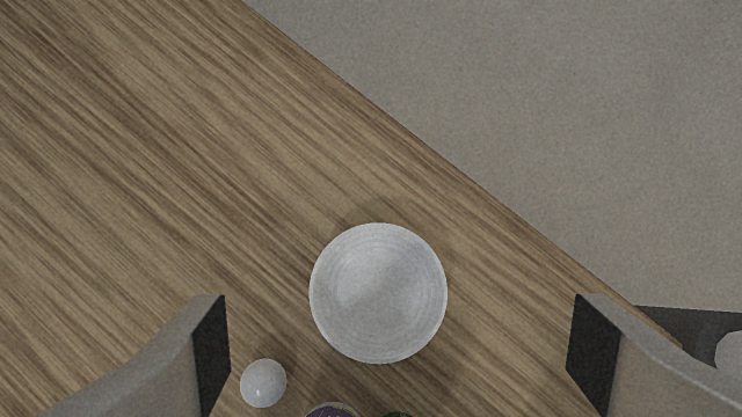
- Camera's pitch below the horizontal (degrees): 79
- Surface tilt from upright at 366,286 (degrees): 90
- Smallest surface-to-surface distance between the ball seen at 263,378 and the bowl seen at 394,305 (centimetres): 5
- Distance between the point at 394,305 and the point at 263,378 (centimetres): 14
